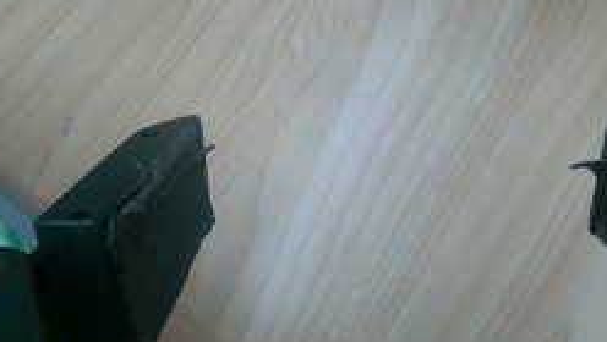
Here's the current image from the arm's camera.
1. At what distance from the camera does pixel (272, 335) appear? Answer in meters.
Approximately 0.196 m.
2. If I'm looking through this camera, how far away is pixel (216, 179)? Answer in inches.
The camera is 9.1 in from pixel (216, 179).
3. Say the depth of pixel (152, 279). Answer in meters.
It's roughly 0.084 m from the lens.
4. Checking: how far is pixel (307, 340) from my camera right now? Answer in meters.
Pixel (307, 340) sits about 0.191 m away.
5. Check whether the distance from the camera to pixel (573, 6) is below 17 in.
yes
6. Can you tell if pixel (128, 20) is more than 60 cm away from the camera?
no
